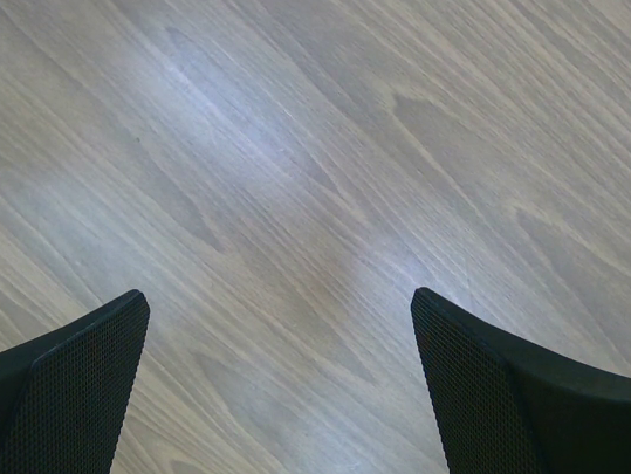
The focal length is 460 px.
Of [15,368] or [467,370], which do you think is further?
[467,370]

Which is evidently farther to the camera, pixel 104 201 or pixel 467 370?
pixel 104 201

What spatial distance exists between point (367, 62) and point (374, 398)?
0.727 feet

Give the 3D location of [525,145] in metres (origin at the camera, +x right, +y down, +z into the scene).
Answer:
(0.136, -0.059, 0.305)

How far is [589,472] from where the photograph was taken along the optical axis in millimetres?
63

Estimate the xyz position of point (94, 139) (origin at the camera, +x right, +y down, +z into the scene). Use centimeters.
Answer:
(-14.9, -6.5, 30.4)

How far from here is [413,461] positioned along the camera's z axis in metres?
0.311

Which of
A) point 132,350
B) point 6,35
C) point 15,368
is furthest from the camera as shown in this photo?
point 6,35

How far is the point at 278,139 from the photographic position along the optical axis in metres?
0.304

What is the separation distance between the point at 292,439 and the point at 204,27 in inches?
11.08

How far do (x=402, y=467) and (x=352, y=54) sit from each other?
276 mm

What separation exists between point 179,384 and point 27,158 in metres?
0.185

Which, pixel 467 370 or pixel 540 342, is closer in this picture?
pixel 467 370

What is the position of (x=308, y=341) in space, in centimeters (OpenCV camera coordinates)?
(-0.5, 6.9, 30.9)

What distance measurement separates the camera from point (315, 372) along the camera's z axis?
12.17 inches

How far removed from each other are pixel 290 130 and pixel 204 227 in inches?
3.39

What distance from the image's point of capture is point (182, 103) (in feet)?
0.995

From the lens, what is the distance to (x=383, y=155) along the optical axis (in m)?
0.305

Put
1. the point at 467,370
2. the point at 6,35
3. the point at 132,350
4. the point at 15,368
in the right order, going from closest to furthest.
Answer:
the point at 15,368, the point at 467,370, the point at 132,350, the point at 6,35

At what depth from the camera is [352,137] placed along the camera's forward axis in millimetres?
305

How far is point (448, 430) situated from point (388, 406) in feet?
0.665

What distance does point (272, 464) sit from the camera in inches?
12.24

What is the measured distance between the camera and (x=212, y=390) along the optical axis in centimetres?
30.9
